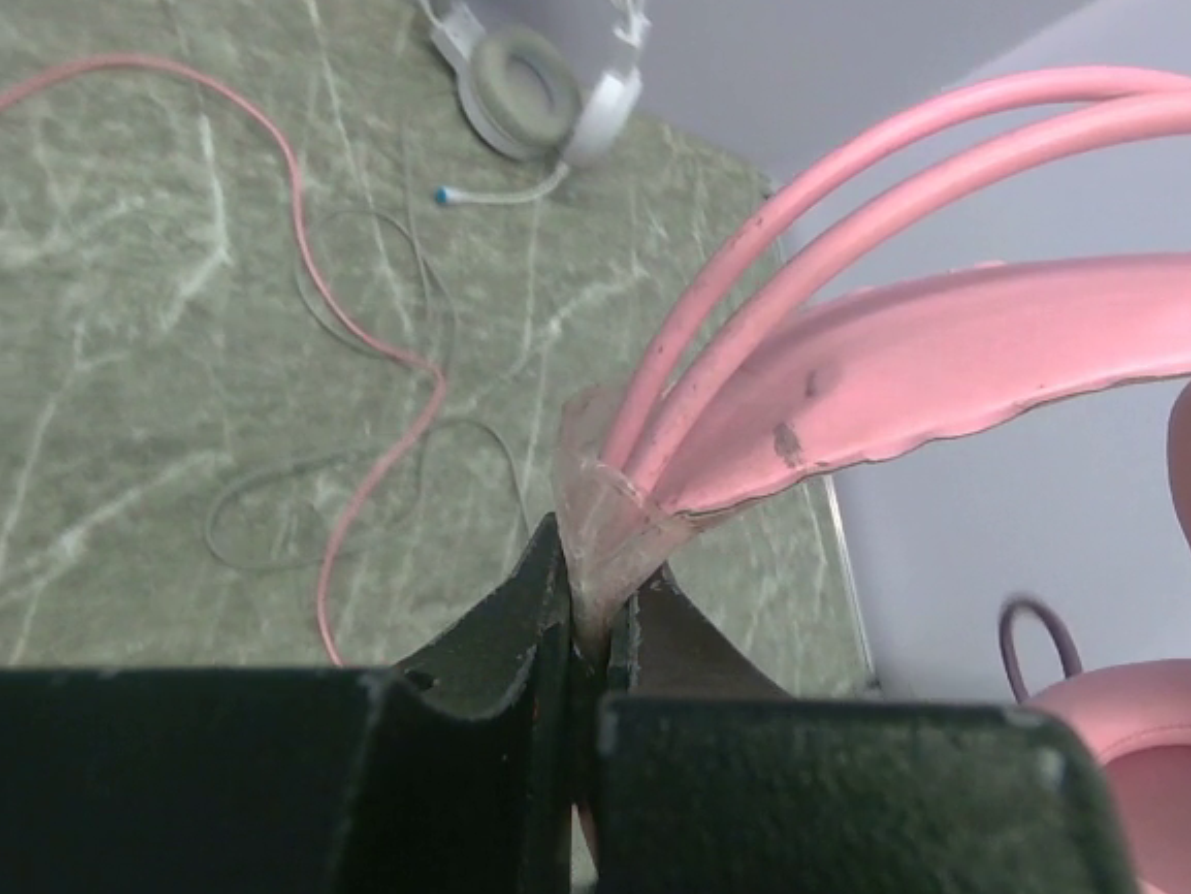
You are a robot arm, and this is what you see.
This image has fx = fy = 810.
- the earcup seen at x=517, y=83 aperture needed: 0.096 m.
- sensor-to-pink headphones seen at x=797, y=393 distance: 0.103 m.
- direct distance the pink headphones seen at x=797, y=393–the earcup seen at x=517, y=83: 0.633 m.
